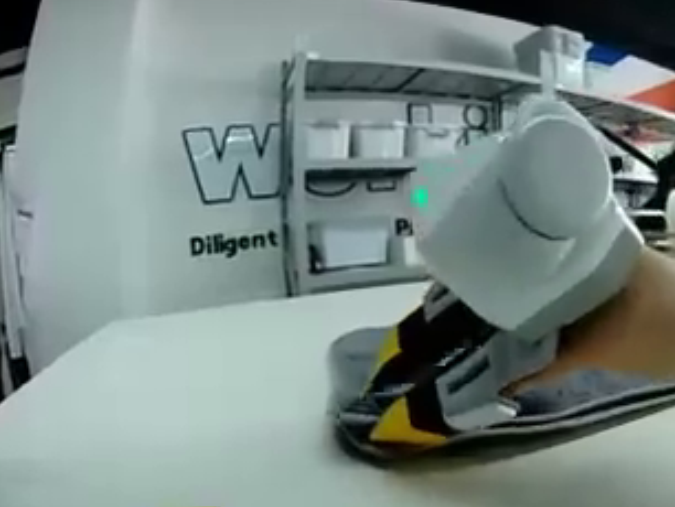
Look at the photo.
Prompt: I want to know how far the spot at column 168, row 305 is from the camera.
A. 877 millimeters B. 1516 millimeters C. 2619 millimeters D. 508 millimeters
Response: C. 2619 millimeters

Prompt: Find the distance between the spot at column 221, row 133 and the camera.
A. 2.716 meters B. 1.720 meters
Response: A. 2.716 meters

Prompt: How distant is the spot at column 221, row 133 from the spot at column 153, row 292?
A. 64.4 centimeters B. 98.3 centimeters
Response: B. 98.3 centimeters

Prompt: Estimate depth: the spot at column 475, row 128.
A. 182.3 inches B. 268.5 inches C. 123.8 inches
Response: C. 123.8 inches

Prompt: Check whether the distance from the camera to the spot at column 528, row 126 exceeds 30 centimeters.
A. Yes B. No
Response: B. No

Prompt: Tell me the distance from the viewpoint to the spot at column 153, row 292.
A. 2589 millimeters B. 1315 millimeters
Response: A. 2589 millimeters

